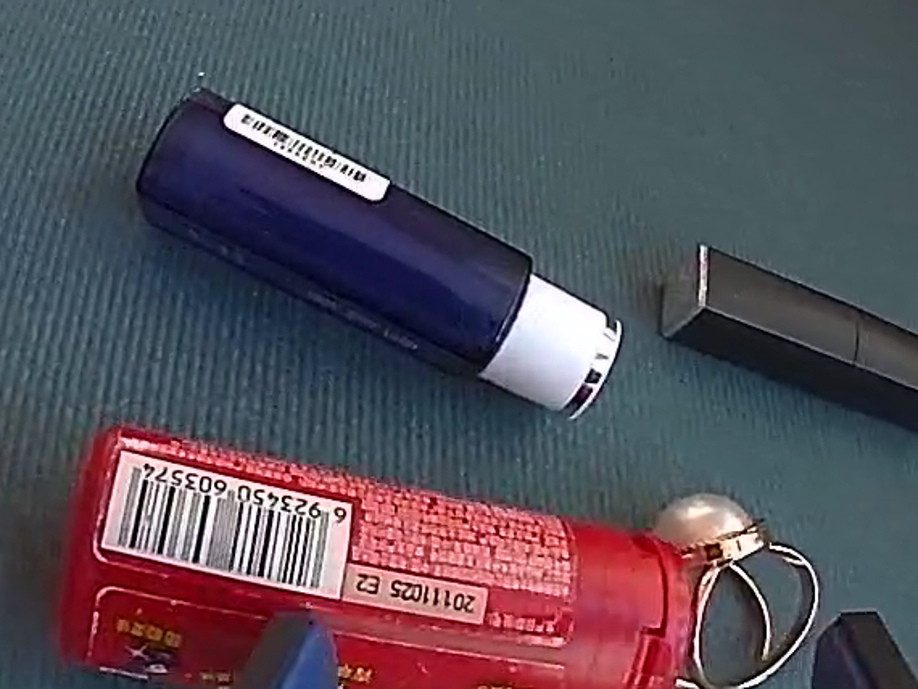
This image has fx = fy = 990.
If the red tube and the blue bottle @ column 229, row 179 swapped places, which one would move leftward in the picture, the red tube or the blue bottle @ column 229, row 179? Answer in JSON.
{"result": "the red tube"}
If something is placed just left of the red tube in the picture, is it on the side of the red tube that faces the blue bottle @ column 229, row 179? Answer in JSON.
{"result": "yes"}
